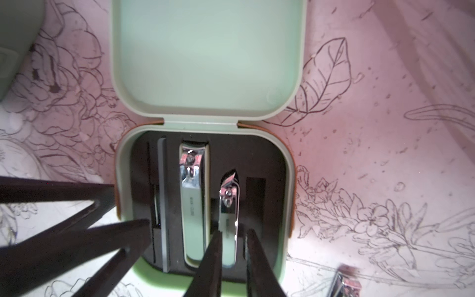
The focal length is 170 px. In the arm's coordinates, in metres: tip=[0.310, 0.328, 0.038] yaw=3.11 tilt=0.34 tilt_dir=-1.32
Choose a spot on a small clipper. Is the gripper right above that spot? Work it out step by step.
Small clipper: at (230, 183)
Going straight down, the gripper lands at: (236, 226)
Gap right in the image ≈ -0.004 m
Gap up in the image ≈ 0.028 m
Image right, in the arm's axes = (cos(yaw), sin(yaw)) = (cos(3.11), sin(3.11)) = (-1.000, 0.032)
Image up, in the arm's axes = (-sin(yaw), cos(yaw)) = (-0.032, -1.000)
Move = gap right * image right + gap up * image up = -0.004 * (-1.000, 0.032) + 0.028 * (-0.032, -1.000) = (0.003, -0.028) m
New position = tip + move = (0.310, 0.328) + (0.003, -0.028) = (0.313, 0.300) m
Length of the move = sqrt(0.003^2 + (-0.028)^2) = 0.028 m
Lined up (within 0.02 m)? 0.028 >= 0.02, so no
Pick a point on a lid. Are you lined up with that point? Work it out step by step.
Lid: at (208, 58)
Going straight down, the gripper lands at: (236, 226)
Gap right in the image ≈ -0.018 m
Gap up in the image ≈ 0.097 m
Image right, in the arm's axes = (cos(yaw), sin(yaw)) = (cos(3.11), sin(3.11)) = (-1.000, 0.032)
Image up, in the arm's axes = (-sin(yaw), cos(yaw)) = (-0.032, -1.000)
Move = gap right * image right + gap up * image up = -0.018 * (-1.000, 0.032) + 0.097 * (-0.032, -1.000) = (0.015, -0.098) m
New position = tip + move = (0.310, 0.328) + (0.015, -0.098) = (0.325, 0.230) m
Length of the move = sqrt(0.015^2 + (-0.098)^2) = 0.099 m
Lined up (within 0.02 m)? 0.099 >= 0.02, so no
